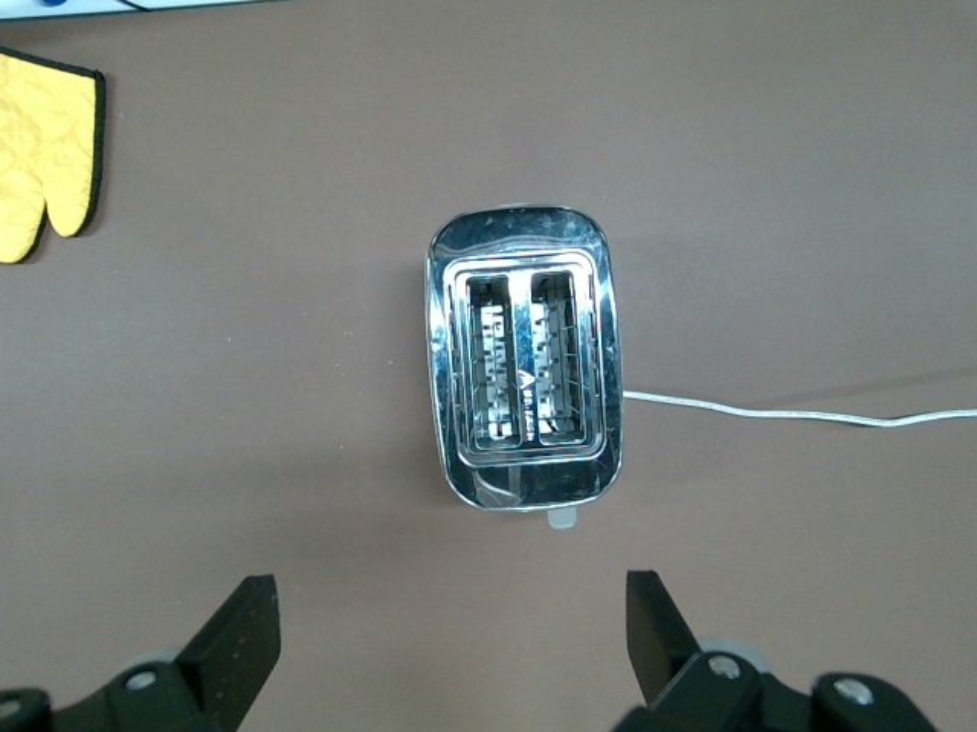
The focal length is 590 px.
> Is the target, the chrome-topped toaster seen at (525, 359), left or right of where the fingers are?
right
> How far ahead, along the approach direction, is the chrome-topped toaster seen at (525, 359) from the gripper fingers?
32.1 cm
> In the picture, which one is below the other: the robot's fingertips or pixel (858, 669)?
pixel (858, 669)
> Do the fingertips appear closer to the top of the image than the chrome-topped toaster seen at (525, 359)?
no
